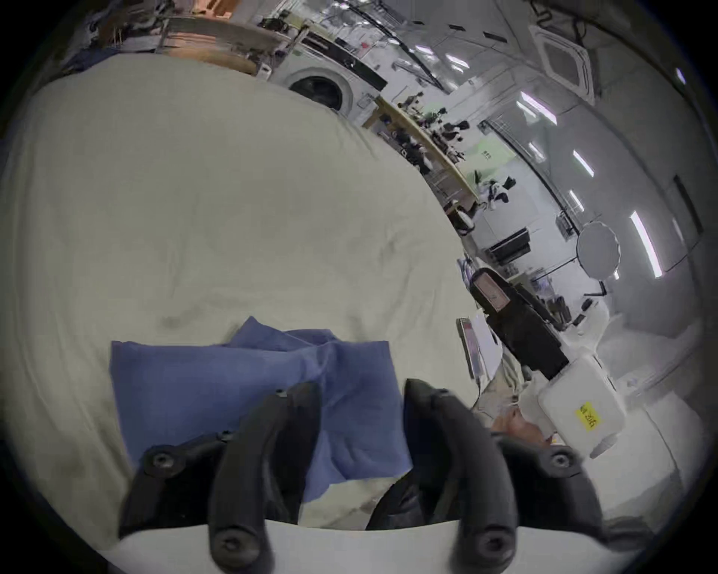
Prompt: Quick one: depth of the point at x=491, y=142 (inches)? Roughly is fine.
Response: 145 in

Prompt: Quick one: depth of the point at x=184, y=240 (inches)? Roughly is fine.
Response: 6 in

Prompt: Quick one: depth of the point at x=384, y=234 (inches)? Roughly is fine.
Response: 17 in

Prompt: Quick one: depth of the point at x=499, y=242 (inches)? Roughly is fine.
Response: 163 in

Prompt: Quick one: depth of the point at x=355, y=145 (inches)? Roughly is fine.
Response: 23 in

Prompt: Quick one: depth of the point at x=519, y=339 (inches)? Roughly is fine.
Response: 6 in

